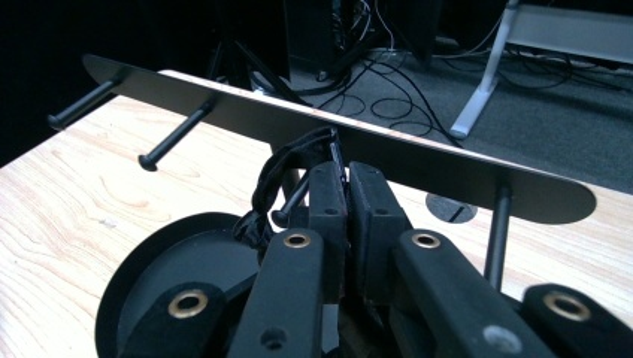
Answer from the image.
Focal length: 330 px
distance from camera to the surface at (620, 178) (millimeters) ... 1081
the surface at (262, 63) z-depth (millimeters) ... 1427
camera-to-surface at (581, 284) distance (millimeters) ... 262
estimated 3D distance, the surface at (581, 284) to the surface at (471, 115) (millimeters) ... 1183
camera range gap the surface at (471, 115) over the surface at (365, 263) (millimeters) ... 1235
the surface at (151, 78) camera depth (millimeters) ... 162
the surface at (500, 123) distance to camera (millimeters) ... 1316
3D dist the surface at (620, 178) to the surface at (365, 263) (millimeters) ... 1421
